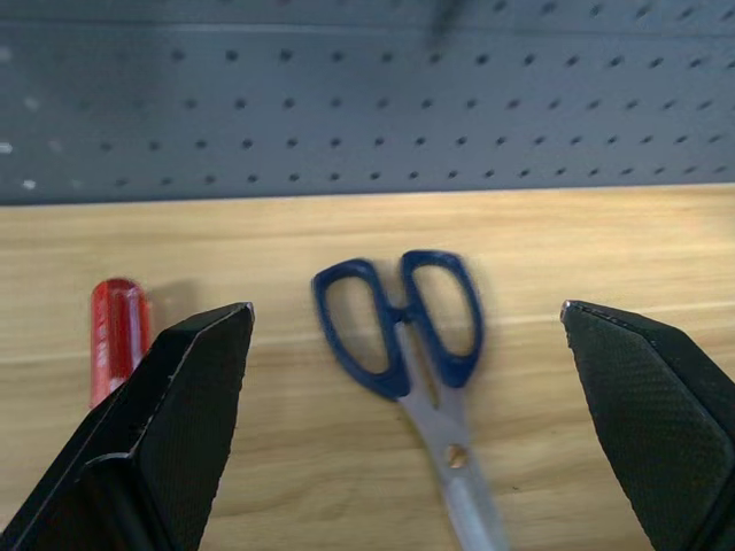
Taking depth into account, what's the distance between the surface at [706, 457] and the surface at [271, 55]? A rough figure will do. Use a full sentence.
A straight line from the surface at [706, 457] to the surface at [271, 55] would be 238 mm long.
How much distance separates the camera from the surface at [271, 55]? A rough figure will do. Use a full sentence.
In this image, the depth of the surface at [271, 55] is roughly 229 mm.
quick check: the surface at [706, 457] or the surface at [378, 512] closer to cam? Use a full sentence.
When the surface at [706, 457] and the surface at [378, 512] are compared by distance to the camera, the closer is the surface at [706, 457].
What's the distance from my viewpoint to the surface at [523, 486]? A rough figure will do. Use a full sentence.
From the viewpoint of this photo, the surface at [523, 486] is 183 mm away.
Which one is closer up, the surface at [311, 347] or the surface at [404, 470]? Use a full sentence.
Depth-wise, of the surface at [311, 347] and the surface at [404, 470], the nearer is the surface at [404, 470].
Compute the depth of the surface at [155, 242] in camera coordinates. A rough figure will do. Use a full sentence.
The estimated depth of the surface at [155, 242] from the camera is 250 mm.
